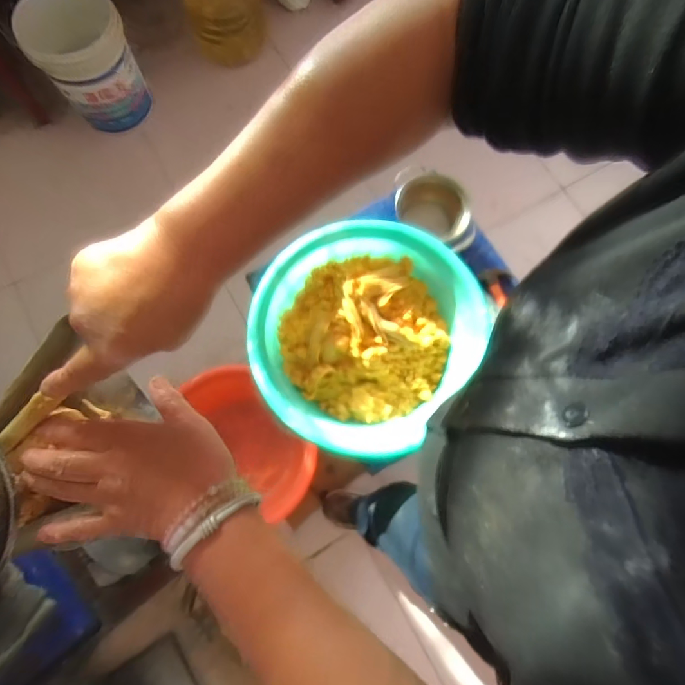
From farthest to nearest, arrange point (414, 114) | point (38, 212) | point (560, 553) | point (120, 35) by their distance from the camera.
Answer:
point (38, 212), point (120, 35), point (414, 114), point (560, 553)

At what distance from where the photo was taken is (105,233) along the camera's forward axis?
70.56 inches

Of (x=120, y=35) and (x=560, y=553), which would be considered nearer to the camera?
(x=560, y=553)

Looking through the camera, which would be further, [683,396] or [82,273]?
[82,273]

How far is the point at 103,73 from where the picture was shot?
1467 mm

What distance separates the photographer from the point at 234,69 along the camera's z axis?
6.149 feet

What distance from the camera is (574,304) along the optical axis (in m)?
0.209

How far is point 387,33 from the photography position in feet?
0.758

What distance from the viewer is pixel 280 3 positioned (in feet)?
5.885

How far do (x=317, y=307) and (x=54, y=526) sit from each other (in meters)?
0.605

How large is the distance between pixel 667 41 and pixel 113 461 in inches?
14.94

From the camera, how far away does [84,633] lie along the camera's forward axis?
1.976 ft

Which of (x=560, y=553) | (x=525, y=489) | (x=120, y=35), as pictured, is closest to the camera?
(x=560, y=553)

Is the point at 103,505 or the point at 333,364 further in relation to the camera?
the point at 333,364

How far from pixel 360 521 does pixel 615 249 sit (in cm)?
116.4

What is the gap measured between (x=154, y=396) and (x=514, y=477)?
273mm

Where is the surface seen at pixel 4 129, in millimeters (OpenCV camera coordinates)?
(-1310, -824, 1667)

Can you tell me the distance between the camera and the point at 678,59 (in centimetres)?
17.1

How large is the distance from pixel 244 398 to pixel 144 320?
3.488 feet

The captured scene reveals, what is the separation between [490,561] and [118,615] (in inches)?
25.66

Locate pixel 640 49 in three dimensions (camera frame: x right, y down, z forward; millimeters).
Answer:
(123, -121, 178)

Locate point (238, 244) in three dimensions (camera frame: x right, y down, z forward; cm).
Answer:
(-6.3, -6.0, 26.2)

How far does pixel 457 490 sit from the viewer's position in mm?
236
